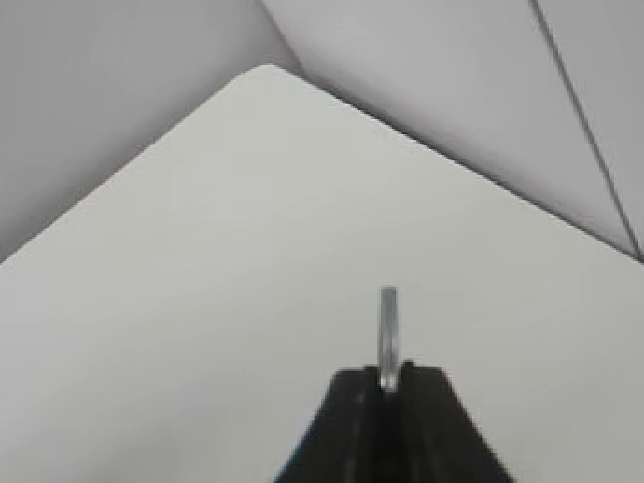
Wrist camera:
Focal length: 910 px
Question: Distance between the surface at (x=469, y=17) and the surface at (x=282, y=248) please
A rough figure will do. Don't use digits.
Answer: twenty-one centimetres

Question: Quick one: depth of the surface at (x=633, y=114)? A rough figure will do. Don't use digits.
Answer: thirty-two centimetres

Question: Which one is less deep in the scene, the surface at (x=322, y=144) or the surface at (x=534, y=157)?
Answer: the surface at (x=534, y=157)

